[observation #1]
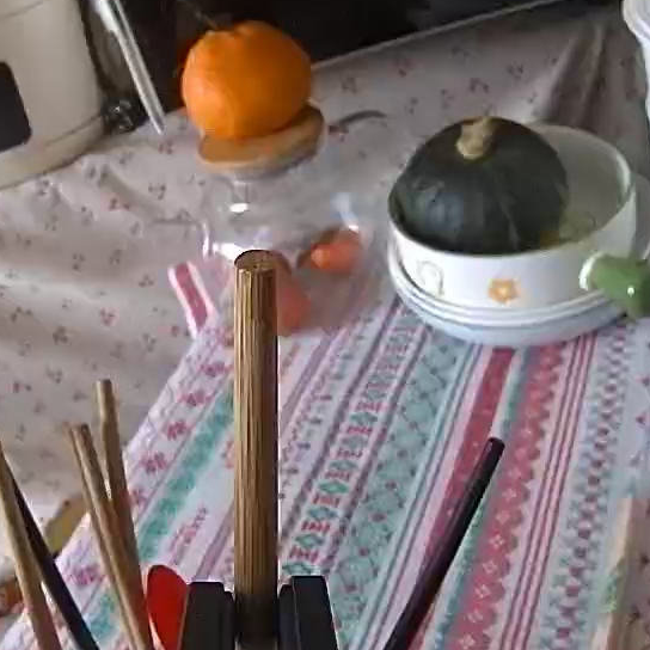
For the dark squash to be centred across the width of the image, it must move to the left.
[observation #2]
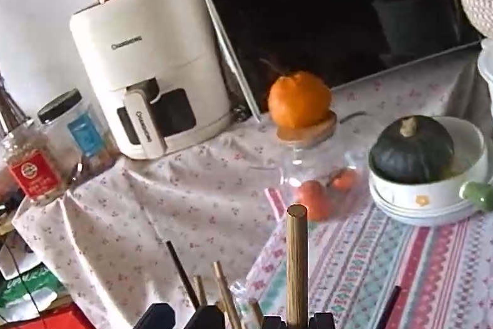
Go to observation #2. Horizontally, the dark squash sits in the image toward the right.
